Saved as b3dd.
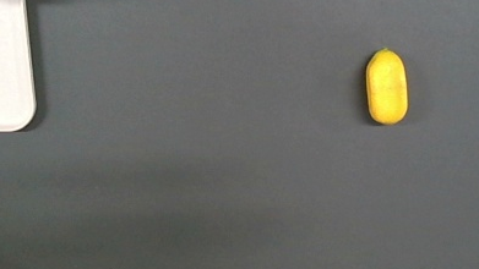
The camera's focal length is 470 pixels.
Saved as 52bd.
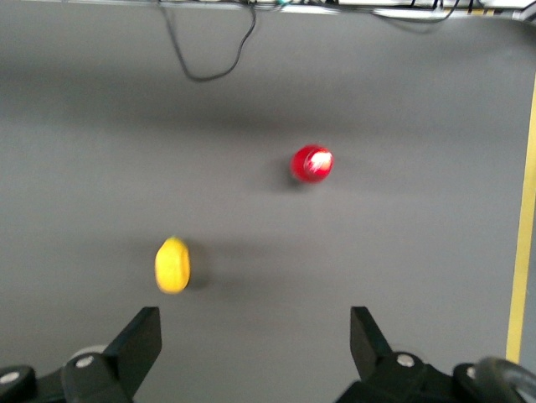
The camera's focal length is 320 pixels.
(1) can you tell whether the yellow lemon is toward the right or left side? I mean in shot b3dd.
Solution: Right
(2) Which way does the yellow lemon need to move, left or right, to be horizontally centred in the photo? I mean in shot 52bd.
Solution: Right
